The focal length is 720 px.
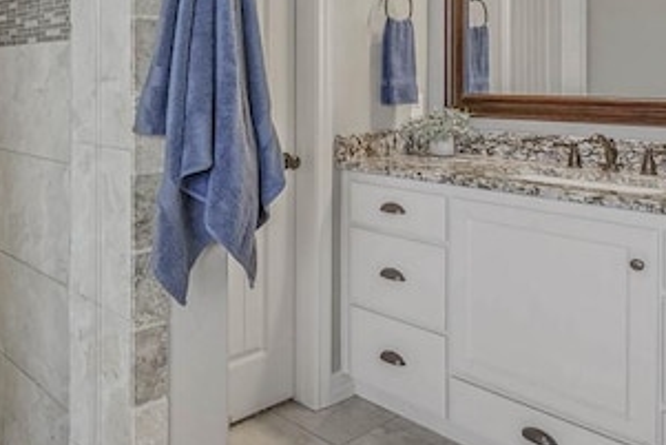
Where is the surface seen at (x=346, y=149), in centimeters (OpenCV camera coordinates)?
(4, -28, 283)

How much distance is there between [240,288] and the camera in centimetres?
259

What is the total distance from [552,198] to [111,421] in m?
1.46

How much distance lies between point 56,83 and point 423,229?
136 cm

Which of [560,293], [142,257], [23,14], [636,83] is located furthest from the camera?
[636,83]

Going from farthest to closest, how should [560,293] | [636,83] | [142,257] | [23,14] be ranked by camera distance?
[636,83] > [560,293] > [23,14] > [142,257]

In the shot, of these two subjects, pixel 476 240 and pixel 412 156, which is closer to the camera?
pixel 476 240

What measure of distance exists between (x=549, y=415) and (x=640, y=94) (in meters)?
1.16

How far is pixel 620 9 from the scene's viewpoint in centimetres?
274

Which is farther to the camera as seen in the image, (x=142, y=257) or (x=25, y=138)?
(x=25, y=138)

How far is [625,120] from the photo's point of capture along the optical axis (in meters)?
2.76

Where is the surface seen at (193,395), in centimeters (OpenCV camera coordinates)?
(-29, 35, 145)

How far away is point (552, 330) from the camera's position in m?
2.31

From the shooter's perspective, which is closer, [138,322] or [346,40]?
[138,322]

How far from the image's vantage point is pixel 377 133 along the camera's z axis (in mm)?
2974

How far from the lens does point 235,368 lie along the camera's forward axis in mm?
2635

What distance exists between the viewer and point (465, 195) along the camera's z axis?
247 cm

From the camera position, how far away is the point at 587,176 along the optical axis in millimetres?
2647

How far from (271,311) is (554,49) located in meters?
1.45

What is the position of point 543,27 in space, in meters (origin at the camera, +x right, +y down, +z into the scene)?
(0.77, -0.75, 2.92)

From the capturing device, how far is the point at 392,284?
106 inches

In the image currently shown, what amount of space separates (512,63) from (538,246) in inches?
38.8

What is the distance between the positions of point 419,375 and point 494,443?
32 cm
